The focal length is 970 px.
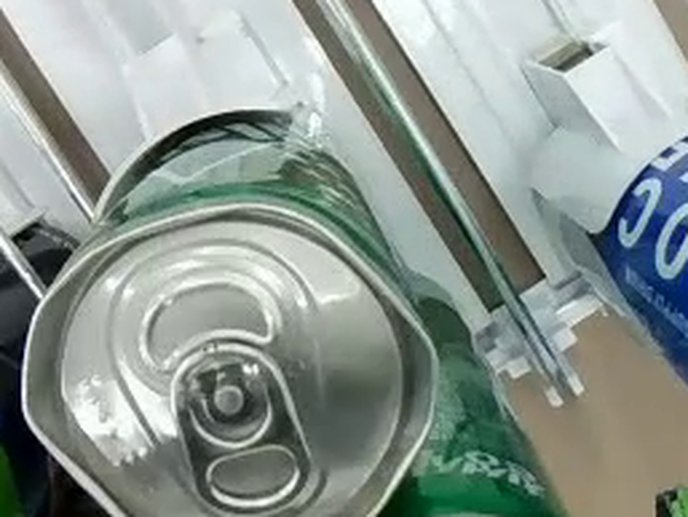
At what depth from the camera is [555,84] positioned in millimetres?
221

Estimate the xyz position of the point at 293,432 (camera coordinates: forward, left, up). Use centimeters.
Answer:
(12.0, 0.6, -2.2)

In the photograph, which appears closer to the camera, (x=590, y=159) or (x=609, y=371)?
(x=590, y=159)

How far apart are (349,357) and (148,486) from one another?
3.1cm

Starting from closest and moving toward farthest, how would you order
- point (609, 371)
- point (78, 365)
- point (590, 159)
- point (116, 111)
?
point (78, 365) < point (590, 159) < point (116, 111) < point (609, 371)

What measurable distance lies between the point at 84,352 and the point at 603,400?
0.200 m

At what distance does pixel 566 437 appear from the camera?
28.3cm

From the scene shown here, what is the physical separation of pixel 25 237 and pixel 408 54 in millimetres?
106

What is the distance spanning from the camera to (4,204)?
23.5 centimetres

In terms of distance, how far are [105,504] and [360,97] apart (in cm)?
14.9

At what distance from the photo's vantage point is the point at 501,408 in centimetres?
17.6

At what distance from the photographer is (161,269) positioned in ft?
0.380

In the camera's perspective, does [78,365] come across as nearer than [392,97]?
Yes

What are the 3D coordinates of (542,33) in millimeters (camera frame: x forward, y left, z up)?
(242, -51, 58)

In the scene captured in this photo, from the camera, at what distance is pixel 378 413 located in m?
0.122

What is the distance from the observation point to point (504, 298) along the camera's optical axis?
0.262 metres

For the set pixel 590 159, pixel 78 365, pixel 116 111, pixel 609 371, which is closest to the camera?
pixel 78 365

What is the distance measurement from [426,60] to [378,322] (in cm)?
13.7

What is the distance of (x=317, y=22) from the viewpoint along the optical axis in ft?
0.790

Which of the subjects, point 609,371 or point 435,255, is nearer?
point 435,255

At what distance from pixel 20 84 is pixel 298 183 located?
139mm

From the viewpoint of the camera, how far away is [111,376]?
117 mm

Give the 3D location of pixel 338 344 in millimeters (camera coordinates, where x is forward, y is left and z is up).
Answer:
(119, 1, -11)
